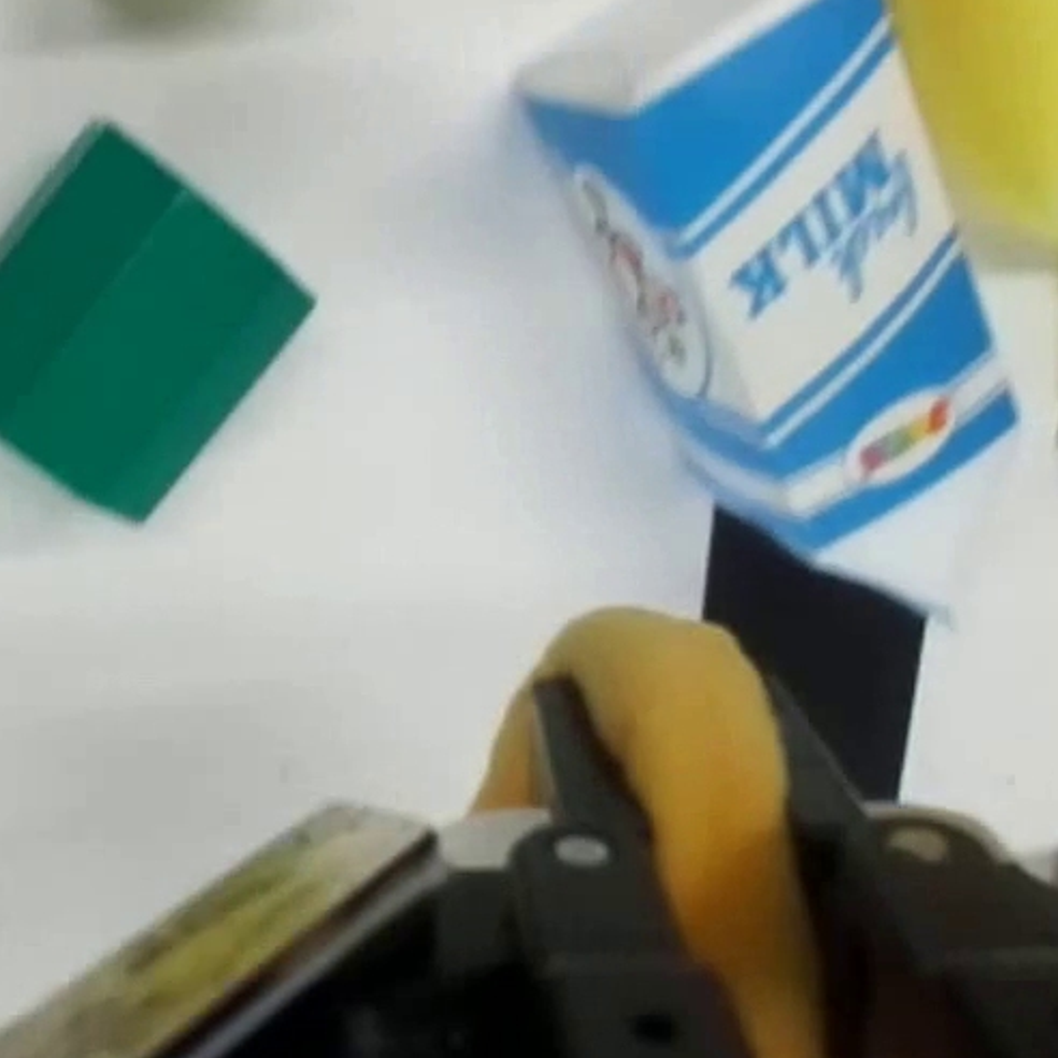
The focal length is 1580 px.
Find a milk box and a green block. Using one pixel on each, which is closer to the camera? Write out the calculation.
Milk box: pixel (807, 265), depth: about 22.1 cm
Green block: pixel (119, 325), depth: about 19.8 cm
Compare the depths: 19.8 < 22.1
Closer: green block
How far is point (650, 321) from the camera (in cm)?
24.0
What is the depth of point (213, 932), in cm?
11.2
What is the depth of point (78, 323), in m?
0.196
